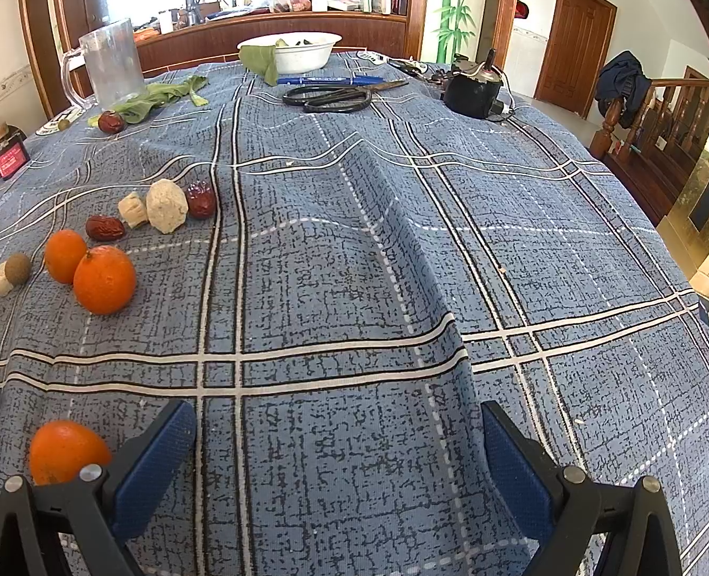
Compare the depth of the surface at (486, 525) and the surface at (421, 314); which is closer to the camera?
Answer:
The surface at (486, 525).
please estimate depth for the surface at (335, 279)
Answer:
148mm.
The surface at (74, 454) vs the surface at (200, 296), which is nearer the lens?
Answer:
The surface at (74, 454).
